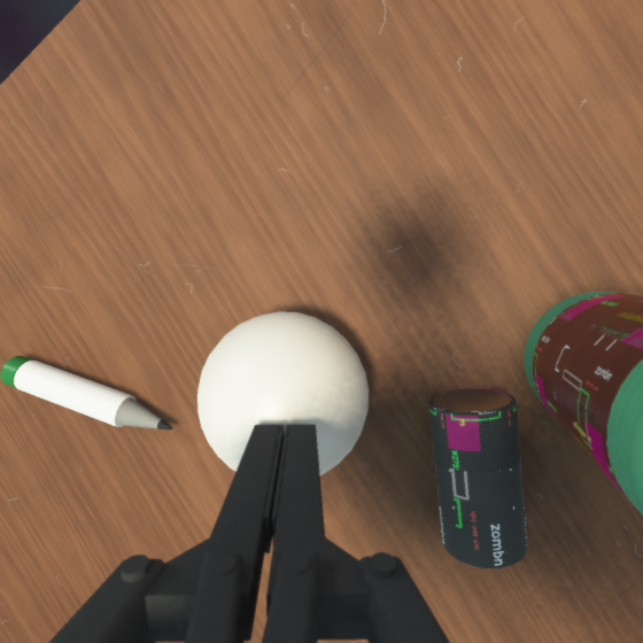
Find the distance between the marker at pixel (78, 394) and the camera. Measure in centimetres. That's 21.6 centimetres.
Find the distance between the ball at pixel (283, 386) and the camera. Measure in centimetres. That's 14.0 centimetres.
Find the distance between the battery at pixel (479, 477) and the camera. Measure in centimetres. That's 16.0 centimetres.
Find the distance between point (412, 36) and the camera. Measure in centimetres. That's 17.6 centimetres.
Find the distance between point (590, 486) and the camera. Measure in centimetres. That's 18.3 centimetres.
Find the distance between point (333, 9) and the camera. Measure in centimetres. That's 18.1 centimetres.
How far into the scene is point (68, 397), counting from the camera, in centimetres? Estimated at 21.6 centimetres.
